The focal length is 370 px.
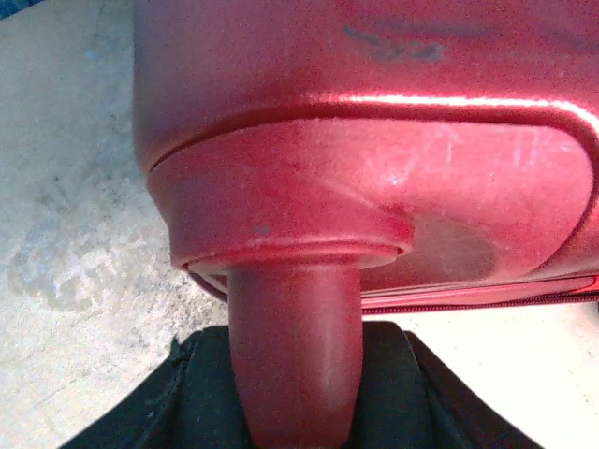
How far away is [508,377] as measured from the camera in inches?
11.66

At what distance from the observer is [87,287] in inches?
10.15

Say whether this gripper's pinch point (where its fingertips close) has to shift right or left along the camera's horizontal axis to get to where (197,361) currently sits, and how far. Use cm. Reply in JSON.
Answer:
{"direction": "left", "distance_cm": 2.2}

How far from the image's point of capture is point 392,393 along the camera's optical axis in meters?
0.07

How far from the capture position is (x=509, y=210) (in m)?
0.07

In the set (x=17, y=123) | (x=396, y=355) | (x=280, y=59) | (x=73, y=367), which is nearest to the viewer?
(x=280, y=59)

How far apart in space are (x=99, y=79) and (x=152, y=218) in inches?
4.88

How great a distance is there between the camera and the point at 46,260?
0.26 m

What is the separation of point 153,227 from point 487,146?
258 millimetres

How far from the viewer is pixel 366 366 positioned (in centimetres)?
7.5

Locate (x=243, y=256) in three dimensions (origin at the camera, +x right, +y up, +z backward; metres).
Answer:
(-0.009, -0.005, -0.060)

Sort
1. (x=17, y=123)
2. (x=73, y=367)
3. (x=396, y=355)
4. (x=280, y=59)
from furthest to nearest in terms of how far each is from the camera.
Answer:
1. (x=17, y=123)
2. (x=73, y=367)
3. (x=396, y=355)
4. (x=280, y=59)

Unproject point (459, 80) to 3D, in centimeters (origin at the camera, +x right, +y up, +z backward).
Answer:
(2.4, 2.2, -5.6)

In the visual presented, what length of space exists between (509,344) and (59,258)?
1.171 feet

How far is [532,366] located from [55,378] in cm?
36.0

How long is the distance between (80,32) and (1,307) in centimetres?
22.3

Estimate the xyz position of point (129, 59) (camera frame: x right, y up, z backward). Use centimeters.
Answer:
(-14.3, 13.8, -30.1)

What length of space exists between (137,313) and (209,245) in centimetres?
23.2

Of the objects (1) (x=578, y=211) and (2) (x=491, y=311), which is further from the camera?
(2) (x=491, y=311)

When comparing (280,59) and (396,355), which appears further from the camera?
(396,355)

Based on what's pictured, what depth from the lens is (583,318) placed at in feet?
1.05

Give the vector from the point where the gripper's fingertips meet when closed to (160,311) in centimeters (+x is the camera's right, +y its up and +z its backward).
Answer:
(-10.2, -2.9, -16.8)

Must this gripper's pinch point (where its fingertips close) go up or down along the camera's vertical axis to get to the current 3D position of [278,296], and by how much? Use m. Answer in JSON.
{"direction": "up", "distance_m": 0.020}

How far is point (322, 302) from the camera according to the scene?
0.215ft

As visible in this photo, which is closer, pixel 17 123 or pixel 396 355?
pixel 396 355

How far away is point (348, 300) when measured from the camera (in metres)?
0.07

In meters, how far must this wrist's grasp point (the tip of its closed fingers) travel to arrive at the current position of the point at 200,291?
0.19
